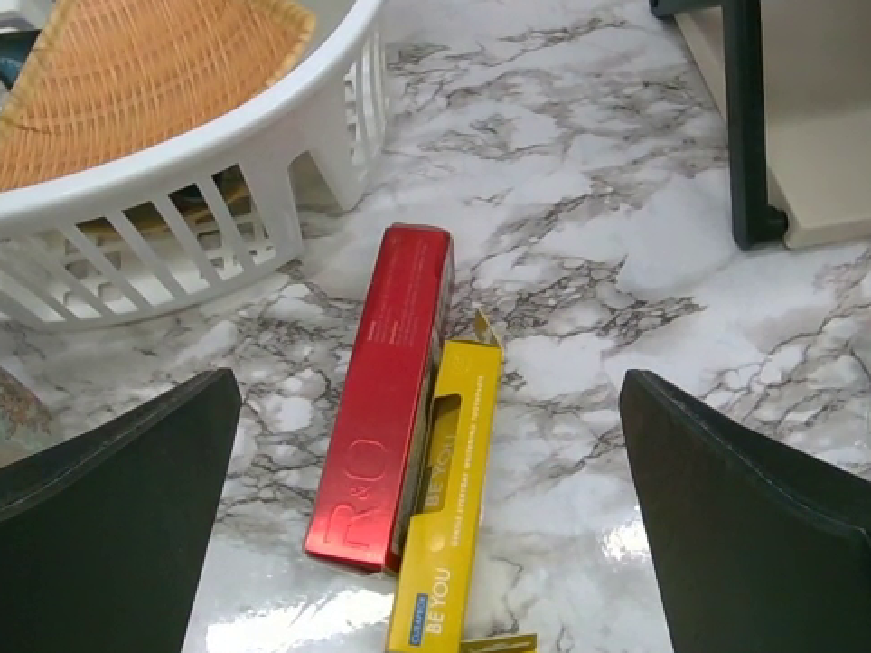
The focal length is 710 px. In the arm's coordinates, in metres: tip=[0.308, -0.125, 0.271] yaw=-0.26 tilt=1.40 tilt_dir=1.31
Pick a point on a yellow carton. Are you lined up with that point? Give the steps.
Yellow carton: pixel (432, 596)
Going straight down, the gripper lands at: (445, 564)
Gap right in the image ≈ -0.006 m
Gap up in the image ≈ -0.014 m
Image right, in the arm's axes = (cos(yaw), sin(yaw)) = (cos(-0.26), sin(-0.26)) = (0.966, -0.257)
Image up, in the arm's axes = (-sin(yaw), cos(yaw)) = (0.257, 0.966)
Move = gap right × image right + gap up × image up = -0.006 × (0.966, -0.257) + (-0.014) × (0.257, 0.966) = (-0.009, -0.012) m
Target = tip + move = (0.308, -0.125) + (-0.009, -0.012) = (0.299, -0.137) m
Distance to move = √((-0.009)² + (-0.012)²) = 0.015 m
Lined up (within 0.02 m)? 0.015 < 0.02, so yes
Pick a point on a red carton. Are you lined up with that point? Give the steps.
Red carton: pixel (367, 487)
Going straight down, the gripper lands at: (445, 564)
Gap right in the image ≈ -0.037 m
Gap up in the image ≈ 0.035 m
Image right, in the arm's axes = (cos(yaw), sin(yaw)) = (cos(-0.26), sin(-0.26)) = (0.966, -0.257)
Image up, in the arm's axes = (-sin(yaw), cos(yaw)) = (0.257, 0.966)
Move = gap right × image right + gap up × image up = -0.037 × (0.966, -0.257) + 0.035 × (0.257, 0.966) = (-0.027, 0.043) m
Target = tip + move = (0.308, -0.125) + (-0.027, 0.043) = (0.281, -0.082) m
Distance to move = √((-0.027)² + 0.043²) = 0.051 m
Lined up (within 0.02 m)? 0.051 ≥ 0.02, so no
